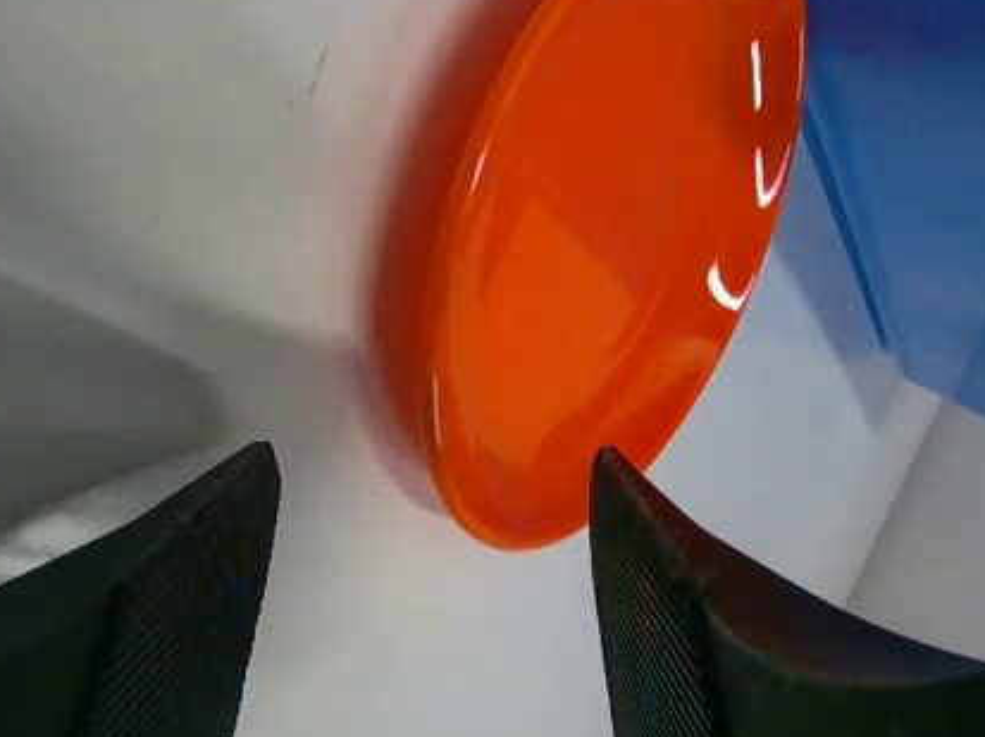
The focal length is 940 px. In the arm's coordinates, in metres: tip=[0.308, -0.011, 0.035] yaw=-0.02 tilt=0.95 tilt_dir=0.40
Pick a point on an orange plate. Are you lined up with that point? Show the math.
Orange plate: pixel (616, 194)
Where the gripper would land, going straight down: (303, 399)
Offset right in the image ≈ 0.095 m
Offset up in the image ≈ 0.011 m
Image right, in the arm's axes = (cos(yaw), sin(yaw)) = (cos(-0.02), sin(-0.02)) = (1.000, -0.020)
Image up, in the arm's axes = (-sin(yaw), cos(yaw)) = (0.020, 1.000)
Move = offset right · image right + offset up · image up = 0.095 · (1.000, -0.020) + 0.011 · (0.020, 1.000) = (0.095, 0.009) m
Target = tip + move = (0.308, -0.011) + (0.095, 0.009) = (0.403, -0.002) m
Length of the move = √(0.095² + 0.009²) = 0.095 m
Lined up (within 0.02 m)? 0.095 ≥ 0.02, so no
